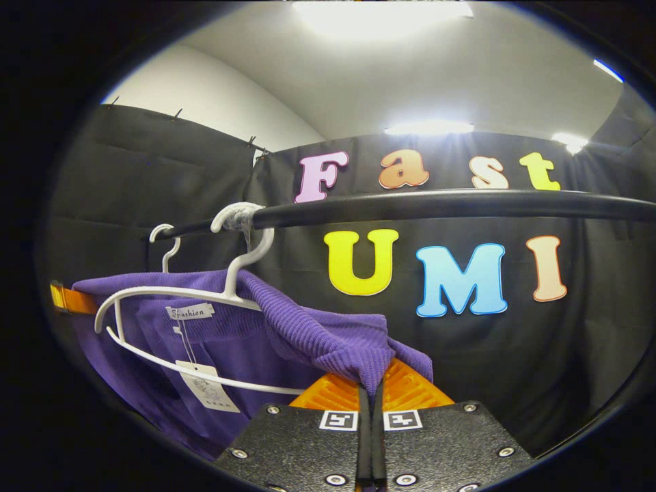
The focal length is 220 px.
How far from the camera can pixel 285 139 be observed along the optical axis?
1982mm

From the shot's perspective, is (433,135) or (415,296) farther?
(433,135)

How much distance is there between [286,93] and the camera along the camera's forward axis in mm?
1832

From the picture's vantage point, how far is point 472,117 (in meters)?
1.90

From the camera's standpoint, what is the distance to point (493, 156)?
2.394ft

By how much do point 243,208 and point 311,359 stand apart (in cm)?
15.0

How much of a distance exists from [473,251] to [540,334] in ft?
1.64

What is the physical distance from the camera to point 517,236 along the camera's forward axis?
621 millimetres

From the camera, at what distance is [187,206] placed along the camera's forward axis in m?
0.92

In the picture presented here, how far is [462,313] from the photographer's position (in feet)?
2.13

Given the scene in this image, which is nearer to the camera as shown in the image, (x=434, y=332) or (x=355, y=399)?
(x=355, y=399)

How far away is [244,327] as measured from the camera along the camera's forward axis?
0.17 meters

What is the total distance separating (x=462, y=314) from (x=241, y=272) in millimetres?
773

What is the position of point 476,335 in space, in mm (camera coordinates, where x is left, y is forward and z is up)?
(-522, 595, -376)

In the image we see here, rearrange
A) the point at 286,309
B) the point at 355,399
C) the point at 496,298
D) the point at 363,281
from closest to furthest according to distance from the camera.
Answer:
the point at 355,399 → the point at 286,309 → the point at 496,298 → the point at 363,281

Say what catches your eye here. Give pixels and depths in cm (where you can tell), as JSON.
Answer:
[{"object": "black metal clothes rail", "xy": [465, 204], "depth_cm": 10.6}, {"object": "white plastic hanger", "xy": [173, 292]}, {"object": "paper swing tag", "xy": [209, 389]}]

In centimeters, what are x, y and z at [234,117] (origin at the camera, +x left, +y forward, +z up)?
(79.4, 131.0, 110.8)

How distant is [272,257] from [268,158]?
0.73 m
